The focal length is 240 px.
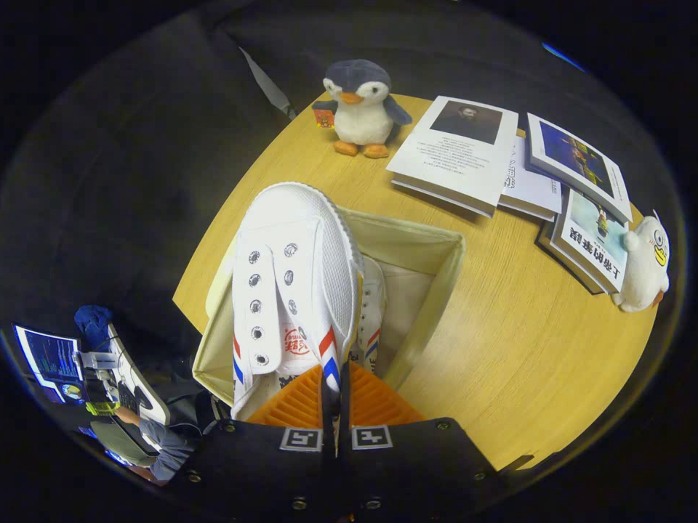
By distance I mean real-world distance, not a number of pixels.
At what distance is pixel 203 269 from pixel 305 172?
334mm

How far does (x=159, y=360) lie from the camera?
86.6 centimetres

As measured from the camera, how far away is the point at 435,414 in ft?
0.925

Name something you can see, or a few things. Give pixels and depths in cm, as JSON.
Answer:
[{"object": "shoe", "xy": [292, 282], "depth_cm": 12.4}]

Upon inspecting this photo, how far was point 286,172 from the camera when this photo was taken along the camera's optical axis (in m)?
0.481

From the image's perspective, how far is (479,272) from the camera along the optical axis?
0.328 metres

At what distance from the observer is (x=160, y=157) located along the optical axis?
52.2cm

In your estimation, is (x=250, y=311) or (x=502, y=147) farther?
(x=502, y=147)

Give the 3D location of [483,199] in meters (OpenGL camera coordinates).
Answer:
(0.173, 0.093, -0.264)

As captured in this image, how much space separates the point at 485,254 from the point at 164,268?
3.410ft

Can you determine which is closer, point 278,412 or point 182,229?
point 278,412

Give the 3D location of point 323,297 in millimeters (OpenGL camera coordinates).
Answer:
(-13, -21, -120)

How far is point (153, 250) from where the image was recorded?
674 millimetres

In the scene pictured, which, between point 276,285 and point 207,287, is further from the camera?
point 207,287

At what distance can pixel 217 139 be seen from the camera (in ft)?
2.212

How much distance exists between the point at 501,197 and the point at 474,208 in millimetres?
65

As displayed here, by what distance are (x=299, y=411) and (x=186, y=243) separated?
0.968 meters

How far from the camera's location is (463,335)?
1.016 ft
